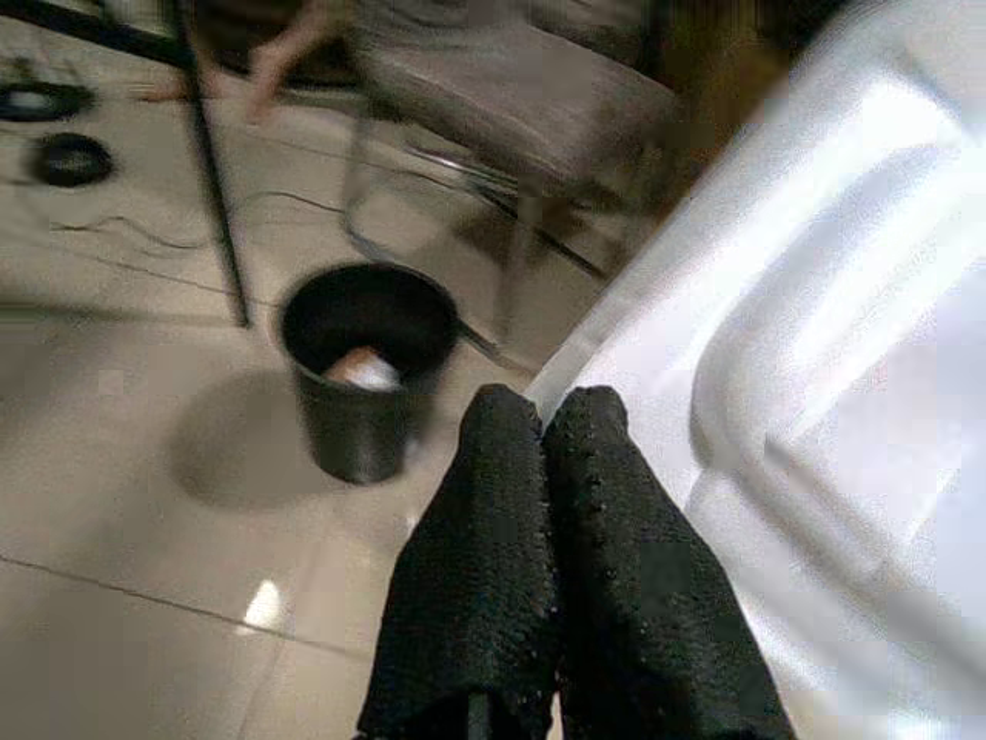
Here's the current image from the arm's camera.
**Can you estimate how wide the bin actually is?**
I'd put it at 223 mm.

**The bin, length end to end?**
I'd put the bin at 318 mm.

